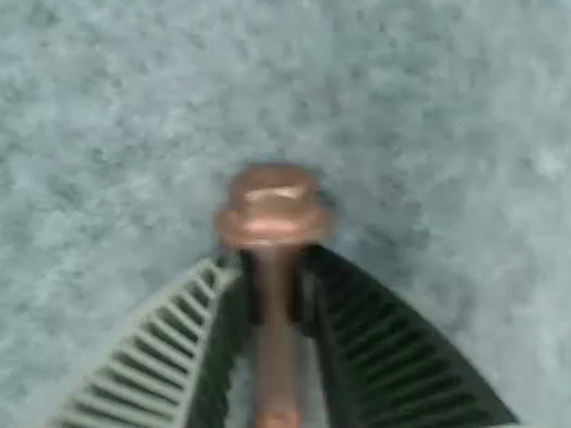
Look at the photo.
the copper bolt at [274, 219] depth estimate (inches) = 4.4
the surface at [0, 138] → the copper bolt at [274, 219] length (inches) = 1.9
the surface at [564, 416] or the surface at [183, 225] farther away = surface at [564, 416]
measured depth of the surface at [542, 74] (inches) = 5.1
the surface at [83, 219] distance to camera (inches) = 4.5
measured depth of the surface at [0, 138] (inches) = 4.2
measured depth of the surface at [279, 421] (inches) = 4.9
